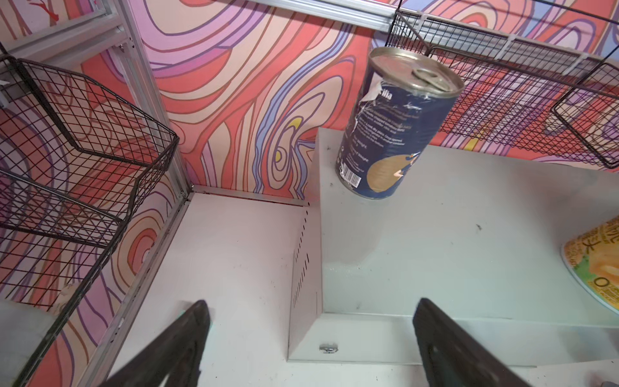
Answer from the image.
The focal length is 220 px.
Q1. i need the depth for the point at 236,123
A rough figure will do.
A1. Roughly 51 centimeters.

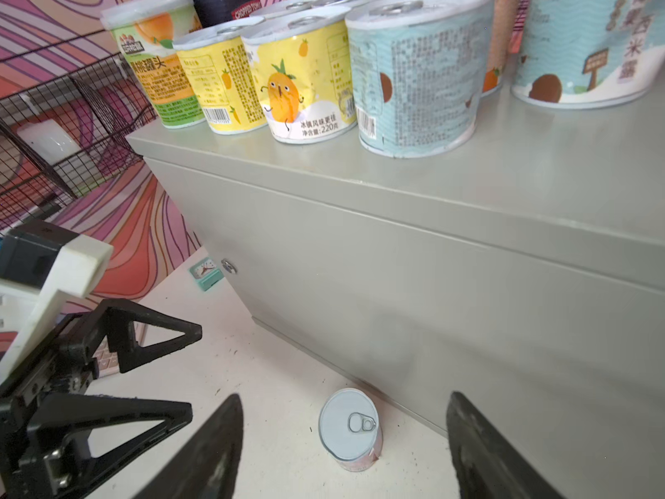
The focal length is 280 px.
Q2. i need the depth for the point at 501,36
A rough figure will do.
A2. Roughly 18 centimeters.

